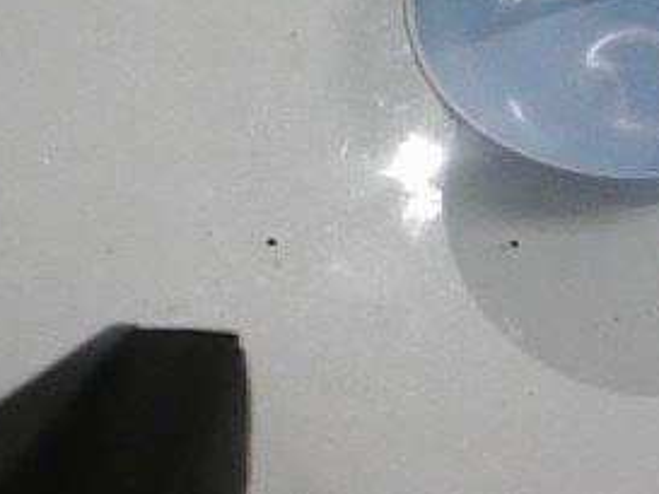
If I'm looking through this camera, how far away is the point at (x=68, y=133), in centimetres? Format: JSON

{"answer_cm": 42.2}

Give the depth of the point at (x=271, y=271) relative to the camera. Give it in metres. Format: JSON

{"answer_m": 0.384}

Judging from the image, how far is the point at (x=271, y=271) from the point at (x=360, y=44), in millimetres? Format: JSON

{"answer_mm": 91}

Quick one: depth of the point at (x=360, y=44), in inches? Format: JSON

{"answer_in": 16.5}

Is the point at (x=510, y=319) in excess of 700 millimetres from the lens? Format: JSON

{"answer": false}

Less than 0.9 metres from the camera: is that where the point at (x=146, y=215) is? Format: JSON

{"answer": true}

